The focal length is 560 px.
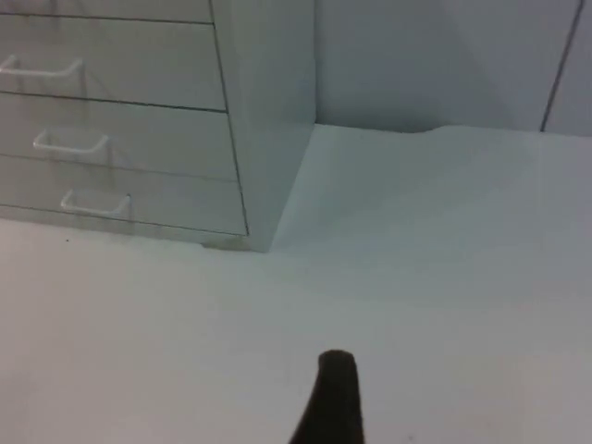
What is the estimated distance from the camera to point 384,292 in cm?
54.1

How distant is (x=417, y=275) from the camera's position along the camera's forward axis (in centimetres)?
55.4

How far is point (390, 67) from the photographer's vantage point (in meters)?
0.69

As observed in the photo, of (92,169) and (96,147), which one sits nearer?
(96,147)

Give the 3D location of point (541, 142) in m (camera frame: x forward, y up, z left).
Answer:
(0.696, 0.117, -0.302)

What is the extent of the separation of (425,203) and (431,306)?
0.15m

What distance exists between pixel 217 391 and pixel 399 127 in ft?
1.45

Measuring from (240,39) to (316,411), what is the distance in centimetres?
38.7

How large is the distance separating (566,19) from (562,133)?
0.15m

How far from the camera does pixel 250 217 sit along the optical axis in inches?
21.88

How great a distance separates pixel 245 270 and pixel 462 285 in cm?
21.4

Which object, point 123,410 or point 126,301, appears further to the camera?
point 126,301

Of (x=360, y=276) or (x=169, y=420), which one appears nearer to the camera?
(x=169, y=420)

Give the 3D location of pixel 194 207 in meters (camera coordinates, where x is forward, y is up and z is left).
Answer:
(0.563, 0.031, 0.100)

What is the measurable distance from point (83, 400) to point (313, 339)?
201 millimetres

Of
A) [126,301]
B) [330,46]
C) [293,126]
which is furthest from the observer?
[330,46]

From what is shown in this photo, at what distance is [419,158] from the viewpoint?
68.9cm

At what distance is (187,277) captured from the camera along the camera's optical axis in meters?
0.57

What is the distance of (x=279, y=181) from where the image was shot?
607mm

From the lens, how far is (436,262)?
1.856 feet

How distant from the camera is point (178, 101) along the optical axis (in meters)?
0.47

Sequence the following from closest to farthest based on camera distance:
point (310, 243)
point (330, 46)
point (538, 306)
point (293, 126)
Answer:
point (538, 306)
point (310, 243)
point (293, 126)
point (330, 46)

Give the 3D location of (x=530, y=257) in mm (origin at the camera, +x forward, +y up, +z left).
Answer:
(562, -19, -233)
